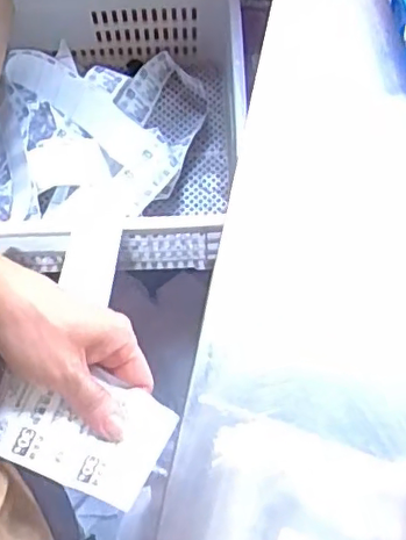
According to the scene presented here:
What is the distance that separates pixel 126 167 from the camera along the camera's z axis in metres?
0.979

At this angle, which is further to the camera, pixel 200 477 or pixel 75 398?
pixel 200 477

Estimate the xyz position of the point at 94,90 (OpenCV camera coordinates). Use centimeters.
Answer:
(-17.6, -29.3, 106.0)

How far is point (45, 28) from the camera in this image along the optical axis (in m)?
1.036

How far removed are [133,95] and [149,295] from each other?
41.6 cm

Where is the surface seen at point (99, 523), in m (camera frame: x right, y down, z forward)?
(-0.180, 0.440, 1.172)

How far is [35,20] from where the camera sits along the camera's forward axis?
102.5cm

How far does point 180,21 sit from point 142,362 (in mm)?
787

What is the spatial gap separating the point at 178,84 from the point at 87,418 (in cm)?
83.3

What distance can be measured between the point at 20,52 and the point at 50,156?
189mm

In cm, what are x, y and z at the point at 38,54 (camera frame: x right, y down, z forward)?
(-26.7, -35.3, 106.3)

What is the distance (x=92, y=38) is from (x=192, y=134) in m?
0.231

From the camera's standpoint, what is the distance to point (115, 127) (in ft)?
3.357

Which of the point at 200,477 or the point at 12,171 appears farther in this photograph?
the point at 12,171

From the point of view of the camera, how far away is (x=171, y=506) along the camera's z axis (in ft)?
1.436

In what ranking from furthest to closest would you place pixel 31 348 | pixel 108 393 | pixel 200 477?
pixel 200 477 > pixel 108 393 > pixel 31 348

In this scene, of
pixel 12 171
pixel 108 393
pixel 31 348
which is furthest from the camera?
pixel 12 171

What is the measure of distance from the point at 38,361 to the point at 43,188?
715 millimetres

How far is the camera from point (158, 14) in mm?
1032

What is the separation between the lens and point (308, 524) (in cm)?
42.0

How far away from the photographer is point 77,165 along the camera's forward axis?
102.5 centimetres

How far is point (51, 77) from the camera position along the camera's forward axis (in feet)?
3.543

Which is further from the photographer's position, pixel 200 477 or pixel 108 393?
pixel 200 477
